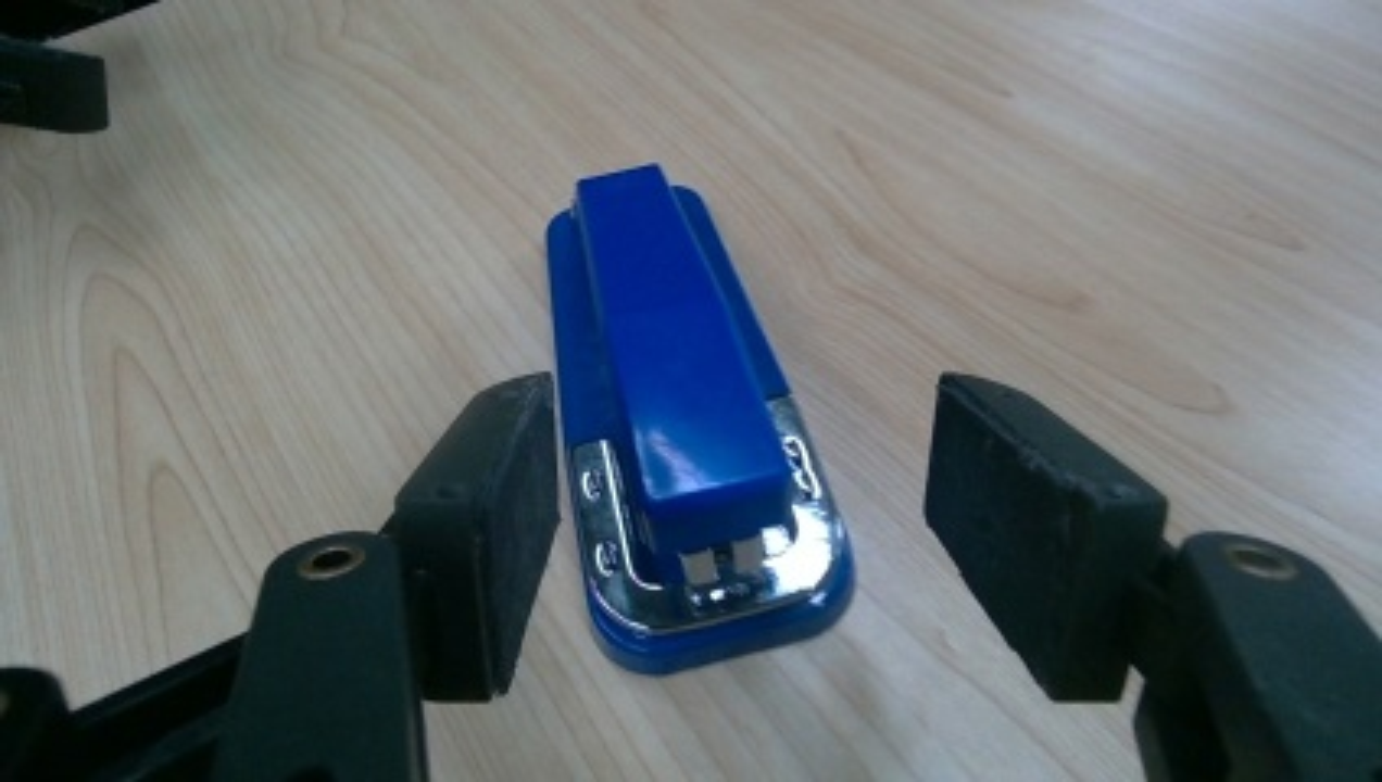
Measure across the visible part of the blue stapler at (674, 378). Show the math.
Real size ~ 11.4 cm
Edge pixels: (628, 170), (736, 653)
Apparent size = sqrt((736 - 628)**2 + (653 - 170)**2) = 495 px
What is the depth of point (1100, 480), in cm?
7.2
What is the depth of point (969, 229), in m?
0.21
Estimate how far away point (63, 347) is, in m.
0.21
